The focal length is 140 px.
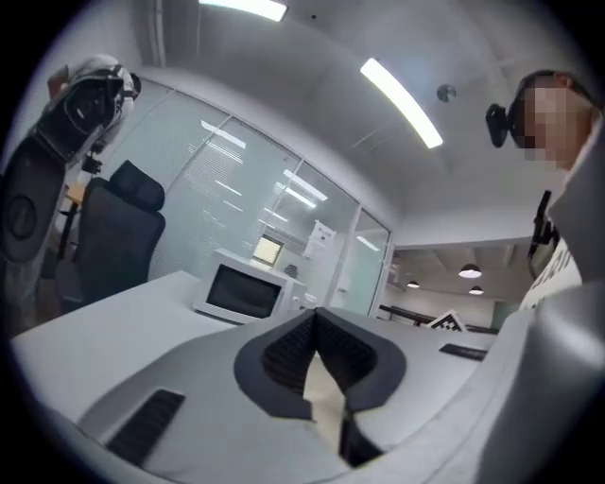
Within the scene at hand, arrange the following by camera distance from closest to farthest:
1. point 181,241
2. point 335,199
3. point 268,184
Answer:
point 181,241 < point 268,184 < point 335,199

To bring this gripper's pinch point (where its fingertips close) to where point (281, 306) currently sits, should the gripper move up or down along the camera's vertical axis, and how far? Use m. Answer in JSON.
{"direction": "down", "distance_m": 0.246}

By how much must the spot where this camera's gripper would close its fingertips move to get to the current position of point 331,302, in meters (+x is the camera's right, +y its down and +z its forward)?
(0.268, 0.811, 1.671)

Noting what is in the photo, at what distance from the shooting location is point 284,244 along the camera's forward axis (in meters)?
1.513

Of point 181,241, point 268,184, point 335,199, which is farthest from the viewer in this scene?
point 335,199

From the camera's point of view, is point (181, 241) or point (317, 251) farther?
point (317, 251)

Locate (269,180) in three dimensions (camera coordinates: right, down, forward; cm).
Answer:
(-45.0, -64.3, 148.0)

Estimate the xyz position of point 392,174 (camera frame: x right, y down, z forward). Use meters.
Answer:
(1.573, -1.220, 2.375)

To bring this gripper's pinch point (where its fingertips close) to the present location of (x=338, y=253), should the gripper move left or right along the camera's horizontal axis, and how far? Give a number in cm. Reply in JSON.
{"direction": "right", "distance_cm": 36.4}

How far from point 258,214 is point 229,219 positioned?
29.9 cm

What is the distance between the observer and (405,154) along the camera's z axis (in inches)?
75.11

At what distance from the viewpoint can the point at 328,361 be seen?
0.263ft

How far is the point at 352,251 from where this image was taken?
1.998m

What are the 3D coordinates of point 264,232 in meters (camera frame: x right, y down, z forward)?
(-0.477, -0.062, 1.426)

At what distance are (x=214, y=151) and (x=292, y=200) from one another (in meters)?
1.036

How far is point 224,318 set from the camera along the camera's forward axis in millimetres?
481

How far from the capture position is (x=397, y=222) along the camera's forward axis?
2431 mm

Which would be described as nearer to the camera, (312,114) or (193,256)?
(193,256)

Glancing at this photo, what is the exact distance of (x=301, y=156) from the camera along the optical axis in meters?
1.643

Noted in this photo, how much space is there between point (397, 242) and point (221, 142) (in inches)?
117.91

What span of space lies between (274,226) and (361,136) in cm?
201.8

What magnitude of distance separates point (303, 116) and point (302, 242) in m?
1.865

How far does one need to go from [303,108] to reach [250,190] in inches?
64.56

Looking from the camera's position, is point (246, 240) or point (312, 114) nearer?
point (246, 240)

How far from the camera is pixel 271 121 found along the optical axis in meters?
1.523

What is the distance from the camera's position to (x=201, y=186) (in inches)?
45.69

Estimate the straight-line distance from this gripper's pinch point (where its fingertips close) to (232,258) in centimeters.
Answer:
49.2
